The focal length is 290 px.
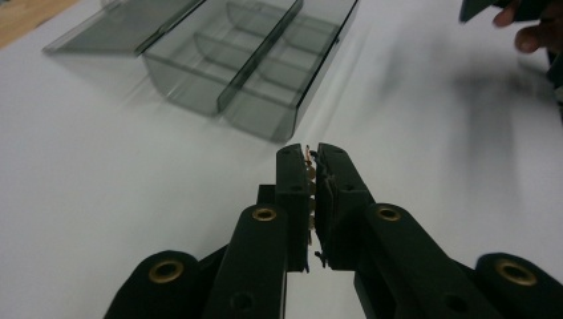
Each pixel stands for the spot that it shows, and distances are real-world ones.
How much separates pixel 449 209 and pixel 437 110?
9.9 cm

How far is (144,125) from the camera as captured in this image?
22.9 cm

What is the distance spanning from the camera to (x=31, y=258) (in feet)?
0.556

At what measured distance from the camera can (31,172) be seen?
0.200 meters

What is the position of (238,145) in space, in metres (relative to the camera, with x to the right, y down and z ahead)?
(-0.034, -0.011, 0.225)

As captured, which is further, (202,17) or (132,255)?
(202,17)

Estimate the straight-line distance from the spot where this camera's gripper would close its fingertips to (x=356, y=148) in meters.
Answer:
0.129

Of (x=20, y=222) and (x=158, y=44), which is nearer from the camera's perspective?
(x=20, y=222)

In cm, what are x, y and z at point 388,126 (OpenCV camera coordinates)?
(9.1, -2.8, 24.7)

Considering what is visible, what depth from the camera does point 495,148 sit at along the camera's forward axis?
24.2cm

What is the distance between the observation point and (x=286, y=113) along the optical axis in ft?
0.640

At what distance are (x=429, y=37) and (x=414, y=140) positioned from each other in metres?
0.159

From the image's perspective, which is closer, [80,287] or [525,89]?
[80,287]

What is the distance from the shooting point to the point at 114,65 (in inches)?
10.44

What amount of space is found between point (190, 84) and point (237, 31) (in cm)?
12.3

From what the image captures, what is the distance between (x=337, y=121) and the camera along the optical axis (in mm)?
246

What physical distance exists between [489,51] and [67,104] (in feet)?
1.394

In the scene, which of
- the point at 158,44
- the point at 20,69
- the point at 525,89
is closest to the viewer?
the point at 158,44

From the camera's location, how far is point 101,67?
0.864 ft

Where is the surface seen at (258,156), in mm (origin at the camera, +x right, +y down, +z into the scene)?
(-18, -3, 221)

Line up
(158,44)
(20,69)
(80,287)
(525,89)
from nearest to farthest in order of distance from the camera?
(80,287), (158,44), (20,69), (525,89)

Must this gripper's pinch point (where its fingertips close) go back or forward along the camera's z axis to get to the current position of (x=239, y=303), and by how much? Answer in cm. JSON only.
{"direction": "back", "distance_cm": 6.4}

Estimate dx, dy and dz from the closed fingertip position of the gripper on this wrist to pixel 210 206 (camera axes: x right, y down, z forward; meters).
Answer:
(-0.058, 0.024, 0.082)

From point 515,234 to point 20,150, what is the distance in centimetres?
35.9

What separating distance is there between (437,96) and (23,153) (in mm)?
347

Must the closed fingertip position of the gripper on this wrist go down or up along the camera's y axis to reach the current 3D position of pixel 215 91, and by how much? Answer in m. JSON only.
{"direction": "up", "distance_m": 0.057}

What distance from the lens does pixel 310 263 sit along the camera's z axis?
179 millimetres
